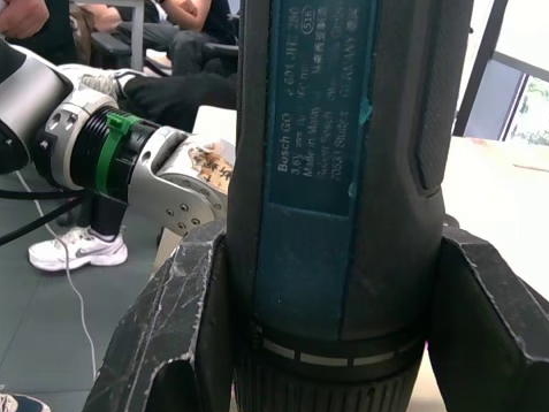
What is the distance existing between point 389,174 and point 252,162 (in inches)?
0.81

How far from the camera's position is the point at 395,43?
0.192 ft

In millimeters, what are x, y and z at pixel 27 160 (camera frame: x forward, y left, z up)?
(262, 143, 26)

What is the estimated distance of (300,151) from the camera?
6.5cm

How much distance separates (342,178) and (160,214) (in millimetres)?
222

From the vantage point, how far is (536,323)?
0.06m

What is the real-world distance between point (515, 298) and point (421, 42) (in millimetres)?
39

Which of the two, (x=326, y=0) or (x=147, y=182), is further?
(x=147, y=182)

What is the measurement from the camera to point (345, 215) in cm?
6.6

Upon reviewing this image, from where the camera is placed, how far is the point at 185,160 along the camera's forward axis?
261 millimetres

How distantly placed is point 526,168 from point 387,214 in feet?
1.96

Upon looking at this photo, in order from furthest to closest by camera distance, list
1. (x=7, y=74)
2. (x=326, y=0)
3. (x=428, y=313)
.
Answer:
(x=7, y=74)
(x=428, y=313)
(x=326, y=0)

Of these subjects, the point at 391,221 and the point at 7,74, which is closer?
the point at 391,221

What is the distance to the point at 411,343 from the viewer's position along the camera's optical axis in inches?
3.10

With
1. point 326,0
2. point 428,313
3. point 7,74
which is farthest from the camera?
point 7,74

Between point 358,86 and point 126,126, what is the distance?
22.3 cm

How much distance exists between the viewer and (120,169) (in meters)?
0.26

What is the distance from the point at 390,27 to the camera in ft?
0.19

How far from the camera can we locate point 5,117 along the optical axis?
24.1 cm

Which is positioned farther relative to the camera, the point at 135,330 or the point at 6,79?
the point at 6,79

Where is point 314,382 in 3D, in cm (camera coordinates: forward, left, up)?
(7.7, -0.7, -3.0)

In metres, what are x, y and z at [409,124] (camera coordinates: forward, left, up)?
(0.062, -0.019, 0.011)
